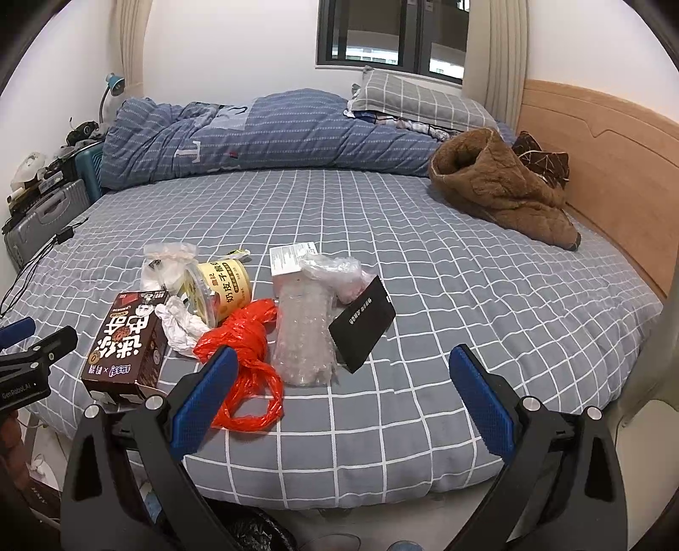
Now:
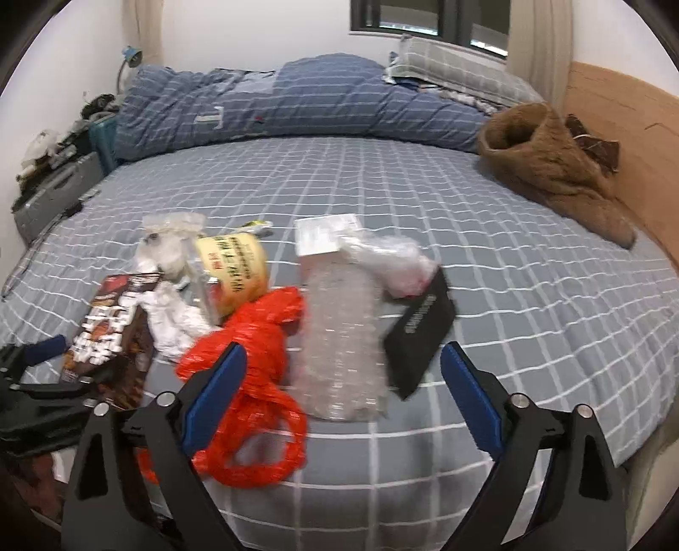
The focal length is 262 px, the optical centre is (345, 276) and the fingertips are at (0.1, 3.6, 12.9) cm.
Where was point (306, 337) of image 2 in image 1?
[280, 331]
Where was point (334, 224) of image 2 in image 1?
[298, 251]
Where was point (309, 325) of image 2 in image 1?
[282, 323]
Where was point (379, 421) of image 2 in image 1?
[333, 385]
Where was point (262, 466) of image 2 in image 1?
[253, 417]
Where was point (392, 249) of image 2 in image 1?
[340, 267]
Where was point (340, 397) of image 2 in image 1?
[305, 371]
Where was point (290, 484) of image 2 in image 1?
[273, 433]
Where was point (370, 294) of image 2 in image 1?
[325, 300]
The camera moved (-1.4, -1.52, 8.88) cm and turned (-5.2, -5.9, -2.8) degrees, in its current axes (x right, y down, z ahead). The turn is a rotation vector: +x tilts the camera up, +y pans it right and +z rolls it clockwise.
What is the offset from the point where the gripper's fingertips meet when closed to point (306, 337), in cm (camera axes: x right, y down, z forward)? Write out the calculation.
Match in image 1: (280, 331)
Lens distortion: small
Corrected for the turn = (280, 331) rotated by (5.2, 5.9, 2.8) degrees = (307, 303)
Shift in y = 303 - 337 = -34 px
Pixels from centre = 303 - 276 = 27 px
Depth = (focal length * move down - pixels from centre * move ahead) / shift = (262 * (-1.52) - 27 * 8.88) / (-34) = (-398.24 - 239.76) / (-34) = -638 / (-34) = 18.8 cm
Right of the camera: about -2.9 cm
Down from the camera: about 4.5 cm
From the fingertips = (right, down, depth) - fingertips = (-2.9, 4.5, 18.8) - (0.1, 3.6, 12.9) = (-3.0, 0.9, 5.9) cm
Between the fingers? no
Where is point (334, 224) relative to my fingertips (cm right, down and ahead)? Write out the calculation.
Match in image 1: (298, 251)
Lens distortion: small
Corrected for the turn = (298, 251) rotated by (5.2, 5.9, 2.8) degrees = (327, 226)
Shift in x = 327 - 334 = -7 px, too small to triangulate
Depth by eye: about 28.6 cm
Right of the camera = (x - centre x) * depth / focal length = (334 - 345) * 28.6 / 262 = -1.2 cm
Down from the camera = (y - centre y) * depth / focal length = (224 - 276) * 28.6 / 262 = -5.7 cm
From the fingertips = (right, down, depth) - fingertips = (-1.2, -5.7, 28.6) - (0.1, 3.6, 12.9) = (-1.3, -9.3, 15.7) cm
Between the fingers? no
